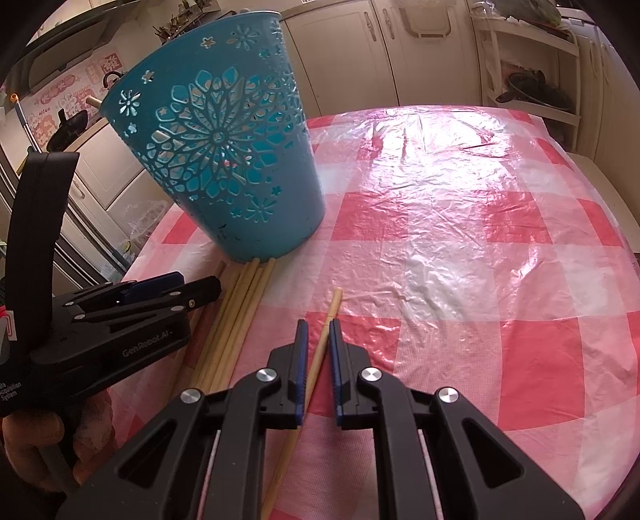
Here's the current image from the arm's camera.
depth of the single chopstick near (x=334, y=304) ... 14.0 cm
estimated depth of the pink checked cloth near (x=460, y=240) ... 14.1 cm
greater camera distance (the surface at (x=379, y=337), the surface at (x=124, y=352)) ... The surface at (x=379, y=337)
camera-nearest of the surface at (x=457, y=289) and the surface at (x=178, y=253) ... The surface at (x=457, y=289)
